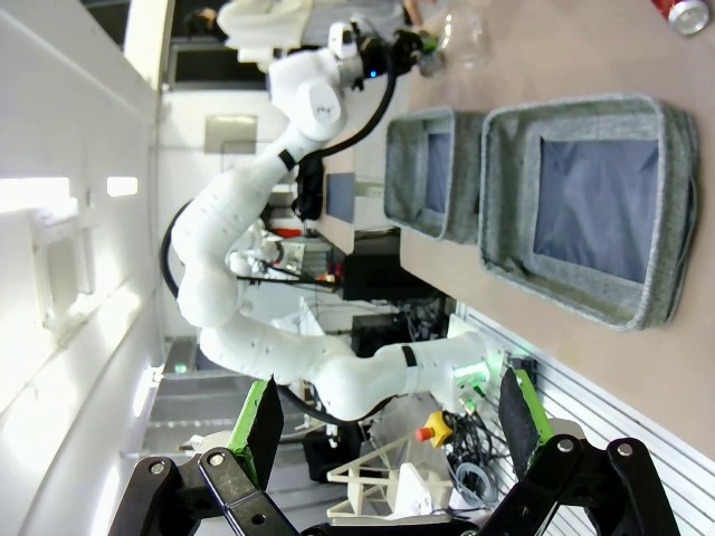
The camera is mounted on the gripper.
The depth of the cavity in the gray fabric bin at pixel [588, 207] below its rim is 7.3 cm.
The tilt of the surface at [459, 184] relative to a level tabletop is 87°.
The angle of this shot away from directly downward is 74°.
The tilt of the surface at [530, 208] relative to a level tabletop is 25°.
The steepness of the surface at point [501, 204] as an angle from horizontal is 89°.
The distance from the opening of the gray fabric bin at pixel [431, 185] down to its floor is 8.1 cm.
